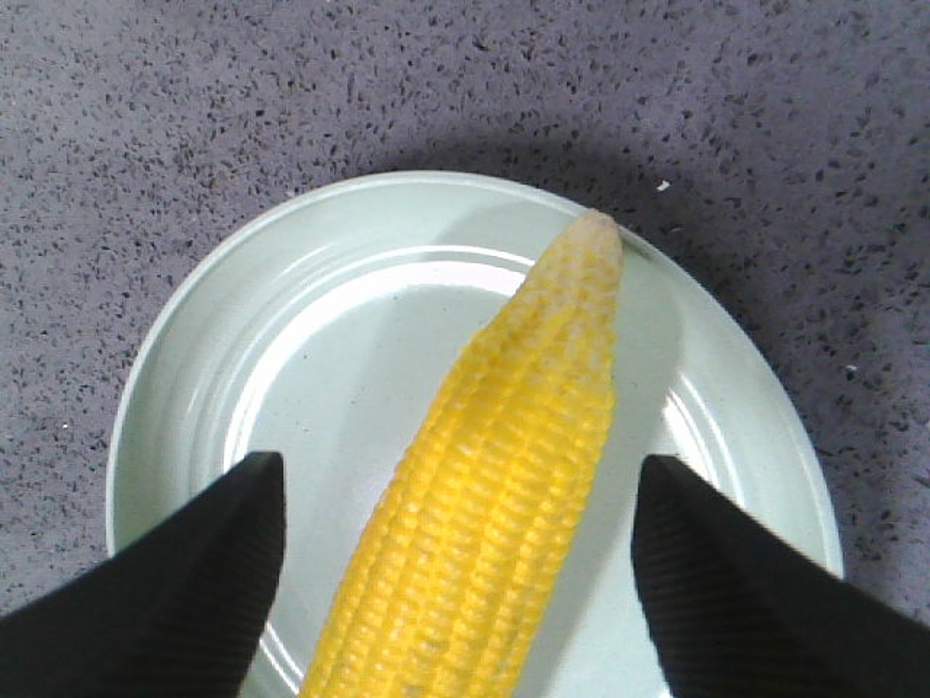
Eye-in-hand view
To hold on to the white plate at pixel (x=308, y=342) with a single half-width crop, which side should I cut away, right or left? Right.
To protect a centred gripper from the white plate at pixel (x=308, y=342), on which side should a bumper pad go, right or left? Left.
